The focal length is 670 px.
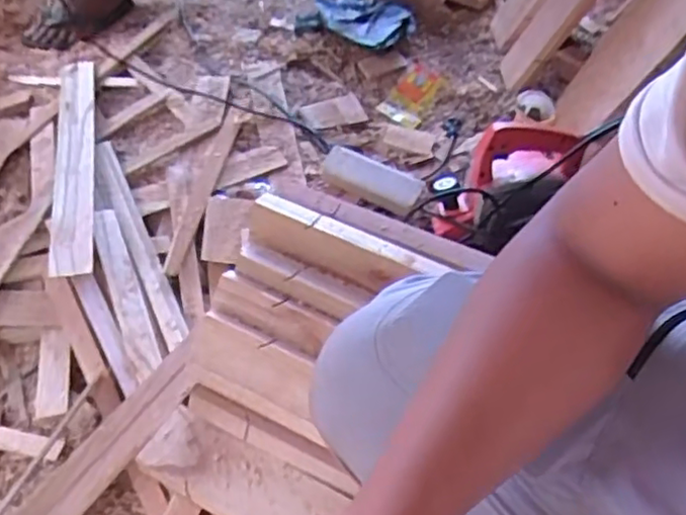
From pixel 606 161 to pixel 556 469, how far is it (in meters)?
0.198

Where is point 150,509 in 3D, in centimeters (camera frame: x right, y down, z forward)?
(-21.8, 28.4, 77.4)

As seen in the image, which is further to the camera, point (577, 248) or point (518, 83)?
point (518, 83)

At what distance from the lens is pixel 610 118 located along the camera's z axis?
964mm

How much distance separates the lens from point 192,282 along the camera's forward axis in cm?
95.4

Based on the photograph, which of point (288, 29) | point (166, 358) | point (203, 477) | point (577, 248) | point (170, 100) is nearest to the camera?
point (577, 248)

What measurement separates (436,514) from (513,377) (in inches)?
3.58

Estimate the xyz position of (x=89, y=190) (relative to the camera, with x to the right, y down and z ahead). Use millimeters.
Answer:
(-380, -101, 1016)

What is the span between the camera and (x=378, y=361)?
1.689ft

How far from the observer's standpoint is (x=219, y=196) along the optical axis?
1043 mm

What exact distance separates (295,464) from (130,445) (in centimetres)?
19.7

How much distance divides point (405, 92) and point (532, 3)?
0.273 meters

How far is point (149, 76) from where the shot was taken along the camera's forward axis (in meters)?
1.211

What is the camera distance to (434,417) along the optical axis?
39.6 centimetres

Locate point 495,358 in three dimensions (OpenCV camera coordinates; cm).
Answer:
(9.2, 6.1, 40.9)

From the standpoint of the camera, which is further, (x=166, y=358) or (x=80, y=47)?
(x=80, y=47)

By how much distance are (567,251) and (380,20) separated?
98.9cm

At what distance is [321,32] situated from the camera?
1.296 m

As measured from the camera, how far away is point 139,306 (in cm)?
91.6

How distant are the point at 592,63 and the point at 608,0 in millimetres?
290

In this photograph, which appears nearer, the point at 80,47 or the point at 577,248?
the point at 577,248

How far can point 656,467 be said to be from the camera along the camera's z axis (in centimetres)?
42.6

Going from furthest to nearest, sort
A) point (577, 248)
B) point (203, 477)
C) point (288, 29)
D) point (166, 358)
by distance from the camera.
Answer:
point (288, 29)
point (166, 358)
point (203, 477)
point (577, 248)
